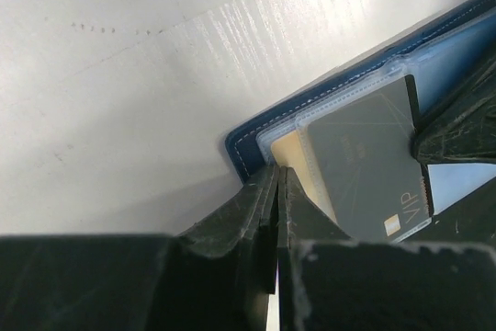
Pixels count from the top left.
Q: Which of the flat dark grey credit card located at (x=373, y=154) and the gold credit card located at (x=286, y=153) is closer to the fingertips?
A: The gold credit card
